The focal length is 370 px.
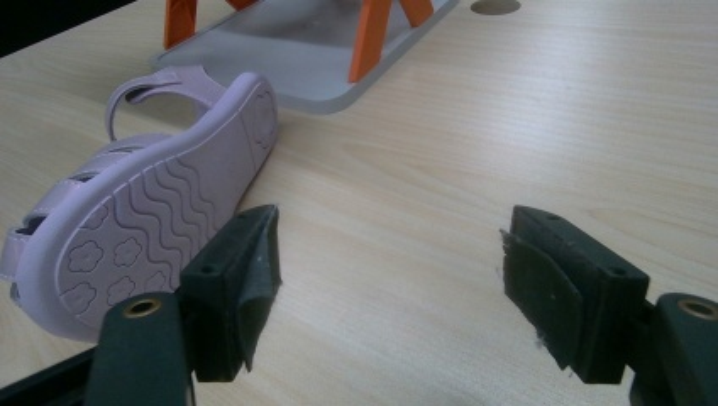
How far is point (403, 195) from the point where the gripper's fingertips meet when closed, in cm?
9.7

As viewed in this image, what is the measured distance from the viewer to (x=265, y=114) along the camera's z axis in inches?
9.04

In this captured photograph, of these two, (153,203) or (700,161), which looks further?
(700,161)

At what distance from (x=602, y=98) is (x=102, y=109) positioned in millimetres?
405

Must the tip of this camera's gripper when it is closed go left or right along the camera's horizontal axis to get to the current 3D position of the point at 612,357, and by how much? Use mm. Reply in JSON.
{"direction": "right", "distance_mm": 39}

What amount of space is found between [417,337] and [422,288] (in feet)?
0.076

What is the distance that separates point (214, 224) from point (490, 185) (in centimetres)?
14.8

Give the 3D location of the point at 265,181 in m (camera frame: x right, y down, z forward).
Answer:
(-0.059, -0.013, 0.231)

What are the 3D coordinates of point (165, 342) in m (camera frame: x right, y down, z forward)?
(-0.029, 0.021, 0.056)

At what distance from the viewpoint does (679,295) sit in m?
0.065

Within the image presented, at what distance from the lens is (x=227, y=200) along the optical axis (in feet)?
0.637

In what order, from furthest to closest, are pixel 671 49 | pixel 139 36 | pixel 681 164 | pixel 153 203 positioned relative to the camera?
pixel 139 36, pixel 671 49, pixel 681 164, pixel 153 203

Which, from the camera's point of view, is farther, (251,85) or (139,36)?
(139,36)

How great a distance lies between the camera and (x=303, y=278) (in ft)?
0.587

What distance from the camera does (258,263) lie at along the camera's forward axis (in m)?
0.084

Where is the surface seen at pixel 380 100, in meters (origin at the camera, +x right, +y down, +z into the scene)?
(0.016, -0.077, 0.278)

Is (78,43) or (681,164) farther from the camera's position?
(78,43)

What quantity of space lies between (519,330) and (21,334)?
230 millimetres

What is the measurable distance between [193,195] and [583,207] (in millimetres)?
190

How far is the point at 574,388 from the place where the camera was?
13.2cm

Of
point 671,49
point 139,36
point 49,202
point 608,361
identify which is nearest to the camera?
point 608,361

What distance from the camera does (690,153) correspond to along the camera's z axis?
202 mm

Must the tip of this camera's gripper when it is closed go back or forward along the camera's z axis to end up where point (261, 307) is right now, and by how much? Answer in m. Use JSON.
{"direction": "back", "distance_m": 0.030}

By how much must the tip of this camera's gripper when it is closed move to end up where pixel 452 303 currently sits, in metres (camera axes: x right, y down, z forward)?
(0.032, 0.038, 0.048)

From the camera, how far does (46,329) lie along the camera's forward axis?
4.84 inches

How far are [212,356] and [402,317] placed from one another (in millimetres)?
104

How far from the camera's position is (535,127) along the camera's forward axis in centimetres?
23.3
